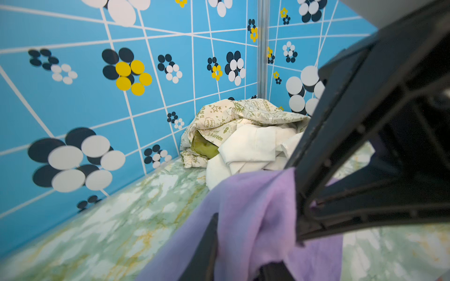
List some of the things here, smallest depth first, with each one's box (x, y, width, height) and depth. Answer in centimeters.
- white cloth: [228, 161, 42, 13]; 41.9 cm
- white cloth: [206, 153, 26, 37]; 42.1 cm
- white cloth: [218, 124, 58, 40]; 44.9 cm
- white cloth: [275, 123, 22, 24]; 45.8 cm
- beige printed cloth: [180, 99, 130, 69]; 53.6 cm

